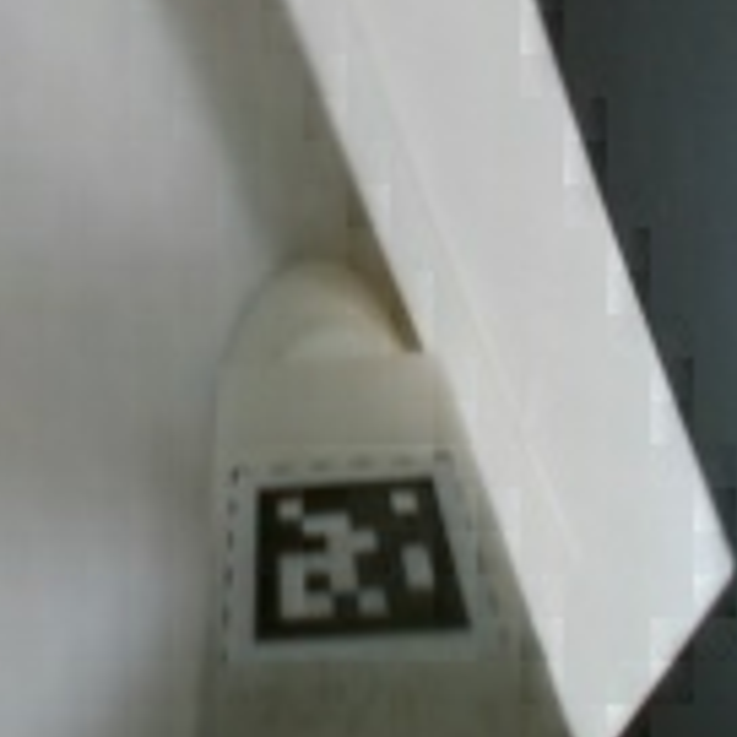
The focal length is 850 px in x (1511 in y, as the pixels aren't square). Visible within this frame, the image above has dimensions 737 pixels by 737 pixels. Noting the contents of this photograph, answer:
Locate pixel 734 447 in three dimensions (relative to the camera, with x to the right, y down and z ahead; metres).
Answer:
(0.071, 0.009, 0.172)

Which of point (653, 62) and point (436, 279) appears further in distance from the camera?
point (653, 62)

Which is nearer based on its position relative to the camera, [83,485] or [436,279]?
[436,279]

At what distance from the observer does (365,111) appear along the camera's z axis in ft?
0.39

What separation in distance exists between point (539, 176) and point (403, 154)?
0.02m

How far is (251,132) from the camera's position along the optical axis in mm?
142

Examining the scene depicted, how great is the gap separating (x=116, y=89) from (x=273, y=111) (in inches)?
1.01

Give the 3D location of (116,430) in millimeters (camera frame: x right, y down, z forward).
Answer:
(-44, 6, 146)

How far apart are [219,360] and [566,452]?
58mm

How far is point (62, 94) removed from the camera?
0.444 ft

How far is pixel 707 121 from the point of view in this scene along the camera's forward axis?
0.525 feet

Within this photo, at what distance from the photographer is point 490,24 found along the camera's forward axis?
120mm

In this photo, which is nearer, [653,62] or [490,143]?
[490,143]

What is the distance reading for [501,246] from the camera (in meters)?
0.13

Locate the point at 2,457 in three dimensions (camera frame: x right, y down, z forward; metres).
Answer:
(-0.063, 0.009, 0.143)

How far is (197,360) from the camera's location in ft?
0.48

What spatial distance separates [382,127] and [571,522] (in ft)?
0.15

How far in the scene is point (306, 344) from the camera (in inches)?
5.16

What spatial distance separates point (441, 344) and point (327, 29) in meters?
0.03

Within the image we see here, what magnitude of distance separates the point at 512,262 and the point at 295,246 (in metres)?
0.04

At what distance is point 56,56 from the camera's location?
0.441 feet
